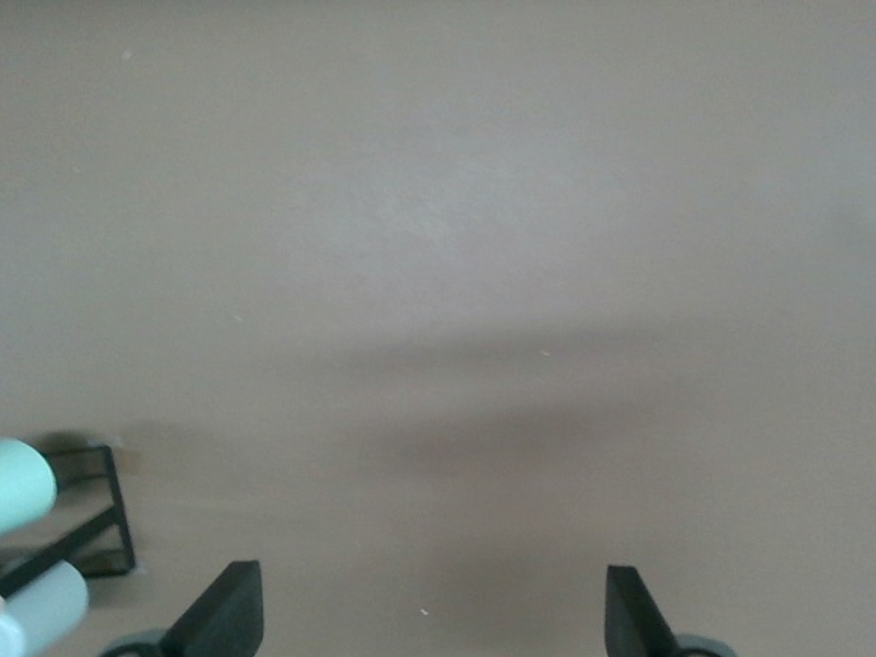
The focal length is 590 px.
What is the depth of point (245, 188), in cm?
52.7
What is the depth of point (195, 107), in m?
0.51
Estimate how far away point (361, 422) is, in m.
0.56
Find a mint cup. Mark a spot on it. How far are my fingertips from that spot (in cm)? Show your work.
Where the fingertips would meet: pixel (439, 577), depth ≈ 16.4 cm
Mint cup: pixel (20, 484), depth ≈ 46.1 cm
Ahead = object depth − fingertip depth = 46.1 − 16.4 = 29.7 cm
Right of the fingertips ≈ -35.4 cm
Down from the fingertips ≈ 3.5 cm
Total distance = √(ahead² + right² + down²) = √(29.7² + (-35.4)² + 3.5²) = 46.3 cm
